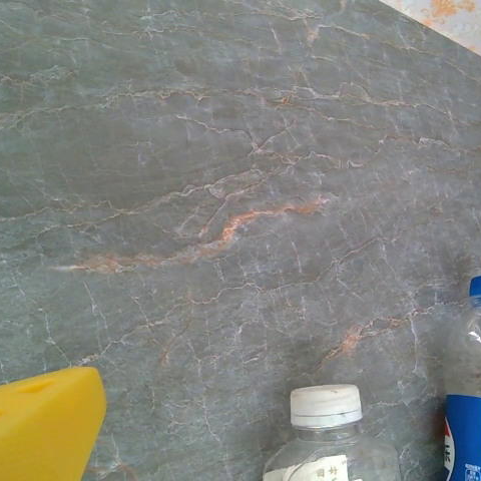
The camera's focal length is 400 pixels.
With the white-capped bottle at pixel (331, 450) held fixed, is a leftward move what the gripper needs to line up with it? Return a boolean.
False
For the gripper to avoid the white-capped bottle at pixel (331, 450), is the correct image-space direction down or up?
up
